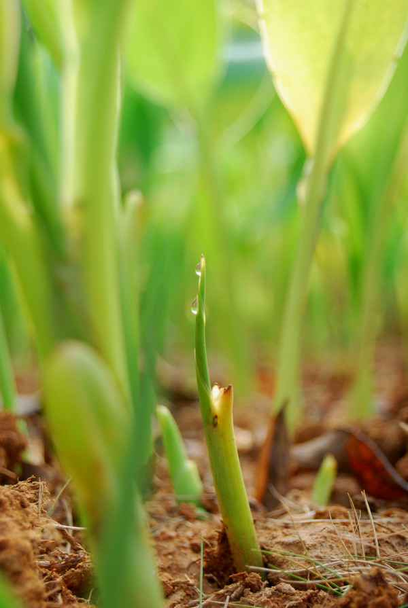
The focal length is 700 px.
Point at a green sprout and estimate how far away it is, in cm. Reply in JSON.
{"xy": [224, 451], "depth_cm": 24.2}
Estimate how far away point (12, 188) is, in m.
0.202
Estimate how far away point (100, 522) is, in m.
0.190
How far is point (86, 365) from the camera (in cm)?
19.1
